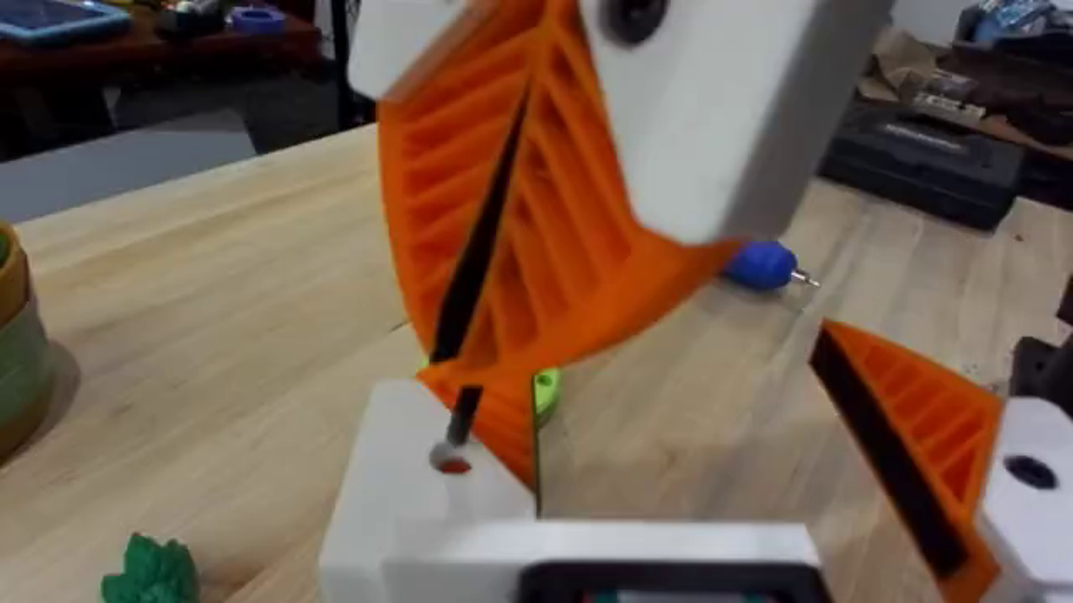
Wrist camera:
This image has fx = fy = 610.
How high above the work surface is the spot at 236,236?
It's 0.0 in up.

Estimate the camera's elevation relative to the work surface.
The camera is at 11.3 in.

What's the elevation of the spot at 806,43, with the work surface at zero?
It's 10.7 in up.

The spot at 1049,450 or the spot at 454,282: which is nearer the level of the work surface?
It's the spot at 1049,450.

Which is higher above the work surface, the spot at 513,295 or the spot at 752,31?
It's the spot at 752,31.

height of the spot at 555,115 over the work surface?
It's 10.0 in up.

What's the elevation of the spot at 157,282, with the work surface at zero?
It's 0.0 in up.

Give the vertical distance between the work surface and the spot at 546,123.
It's 10.0 in up.

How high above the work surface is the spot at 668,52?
Its height is 10.6 in.

